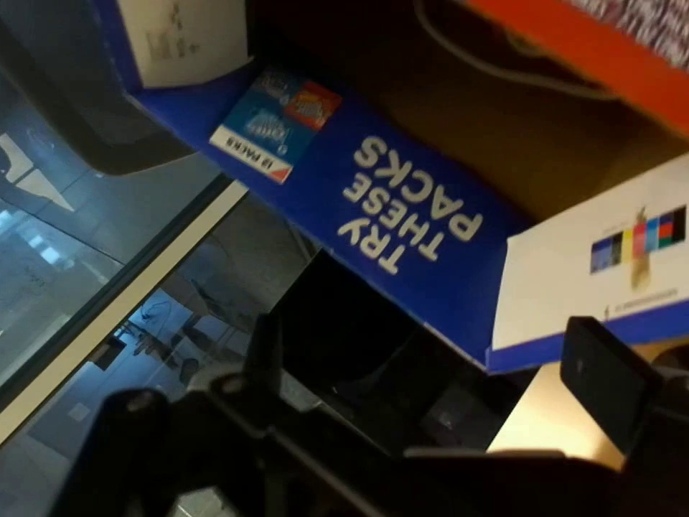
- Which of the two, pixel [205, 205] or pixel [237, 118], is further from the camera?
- pixel [205, 205]
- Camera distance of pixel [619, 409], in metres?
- 0.133 metres
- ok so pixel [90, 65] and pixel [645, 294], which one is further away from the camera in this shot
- pixel [90, 65]
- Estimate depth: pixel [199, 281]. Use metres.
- 3.337 metres
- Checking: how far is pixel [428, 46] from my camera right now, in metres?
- 0.300 metres
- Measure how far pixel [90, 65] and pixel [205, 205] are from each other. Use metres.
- 2.157 metres
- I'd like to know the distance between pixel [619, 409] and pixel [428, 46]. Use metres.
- 0.230 metres
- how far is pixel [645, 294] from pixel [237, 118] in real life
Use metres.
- 0.210 metres
